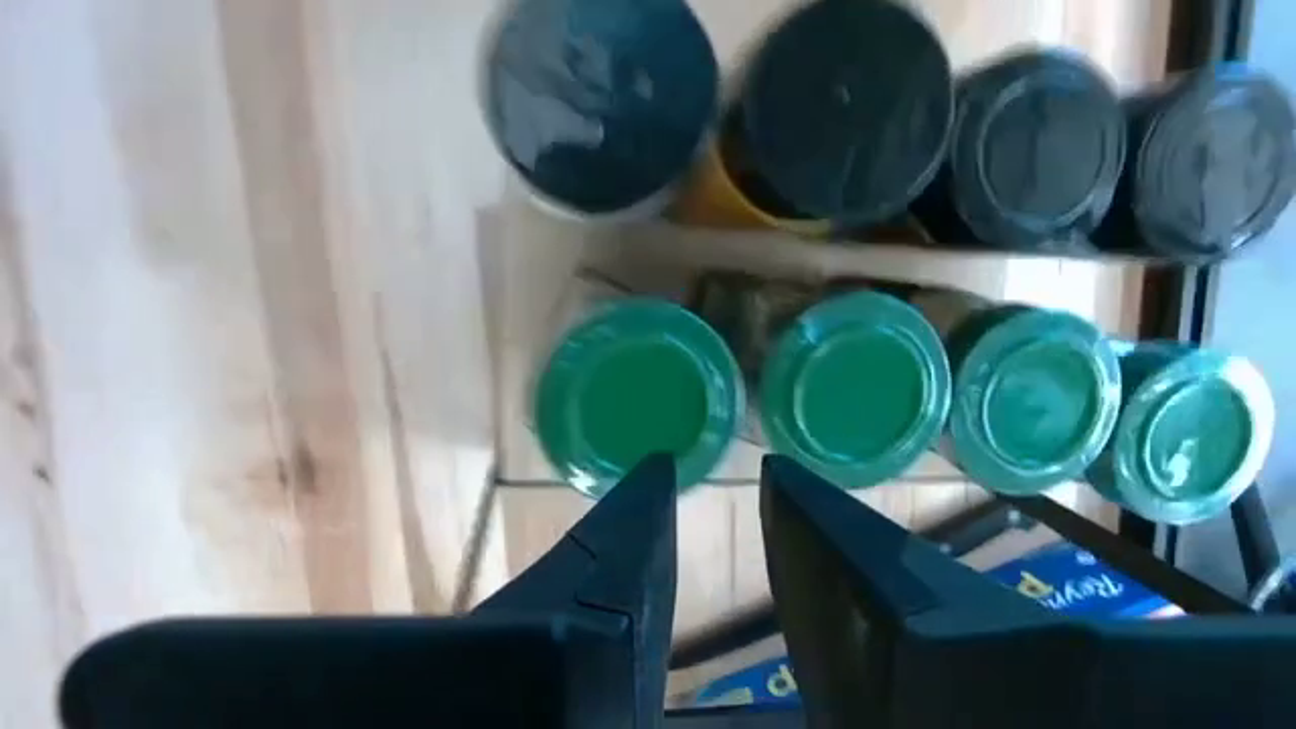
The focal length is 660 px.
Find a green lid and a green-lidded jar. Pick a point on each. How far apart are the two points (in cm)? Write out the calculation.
Green lid: pixel (640, 383), depth ≈ 13.0 cm
Green-lidded jar: pixel (1181, 462), depth ≈ 15.7 cm
Offset in the image plane ≈ 13.1 cm
Depth offset = 15.7 - 13.0 = 2.7 cm
Total distance = √(offset in the image plane² + depth offset²) = √(13.1² + 2.7²) = 13.4 cm
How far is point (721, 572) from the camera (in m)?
0.32
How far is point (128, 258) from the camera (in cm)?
25.2
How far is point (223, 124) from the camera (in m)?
0.25
